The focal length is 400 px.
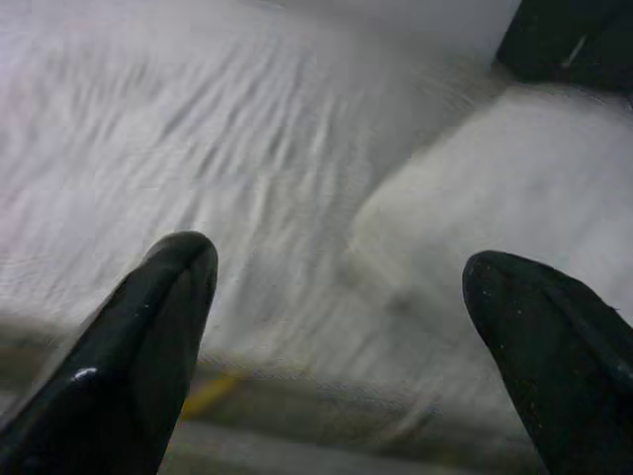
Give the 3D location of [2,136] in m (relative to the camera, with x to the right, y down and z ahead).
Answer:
(-0.359, -0.114, 0.453)

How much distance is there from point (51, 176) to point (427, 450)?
0.45 meters

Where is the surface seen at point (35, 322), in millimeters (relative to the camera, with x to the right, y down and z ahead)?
(-214, 65, 301)

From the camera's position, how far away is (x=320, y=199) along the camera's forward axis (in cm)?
53.3

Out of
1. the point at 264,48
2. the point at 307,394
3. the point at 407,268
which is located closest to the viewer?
the point at 307,394

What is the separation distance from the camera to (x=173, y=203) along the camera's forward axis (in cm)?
44.3

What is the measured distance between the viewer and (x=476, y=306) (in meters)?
0.10

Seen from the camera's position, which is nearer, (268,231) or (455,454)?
(455,454)

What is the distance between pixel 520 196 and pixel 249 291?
0.869 feet

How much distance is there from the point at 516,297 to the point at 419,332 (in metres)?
0.33

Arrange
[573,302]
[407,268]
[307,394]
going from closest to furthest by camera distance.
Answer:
[573,302] < [307,394] < [407,268]

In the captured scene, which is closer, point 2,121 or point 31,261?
point 31,261

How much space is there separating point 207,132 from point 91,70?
0.789ft

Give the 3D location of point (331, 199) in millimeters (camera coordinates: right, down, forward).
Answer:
(18, -50, 541)

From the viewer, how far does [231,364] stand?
0.32 metres

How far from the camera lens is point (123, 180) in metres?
0.45

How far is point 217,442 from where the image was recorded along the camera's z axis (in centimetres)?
31.6

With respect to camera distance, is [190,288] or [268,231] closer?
[190,288]

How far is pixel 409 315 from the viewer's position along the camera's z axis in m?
0.39

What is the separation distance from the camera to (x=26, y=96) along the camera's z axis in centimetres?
53.2

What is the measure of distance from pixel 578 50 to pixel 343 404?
1018 mm

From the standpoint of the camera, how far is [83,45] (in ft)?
2.34

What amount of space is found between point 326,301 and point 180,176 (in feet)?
0.79
